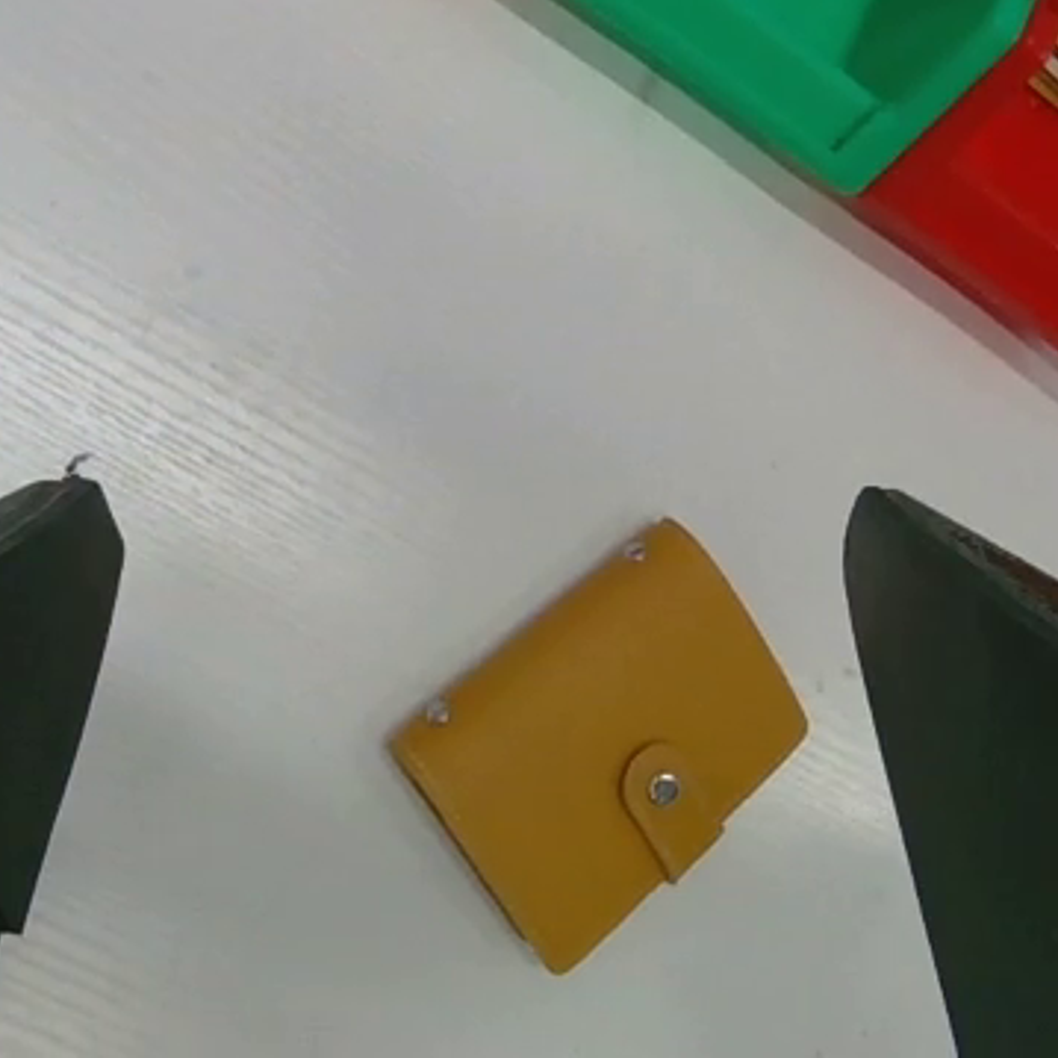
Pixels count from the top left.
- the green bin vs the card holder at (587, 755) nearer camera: The card holder
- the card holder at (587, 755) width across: 10.4 cm
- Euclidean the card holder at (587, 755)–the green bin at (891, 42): 23.7 cm
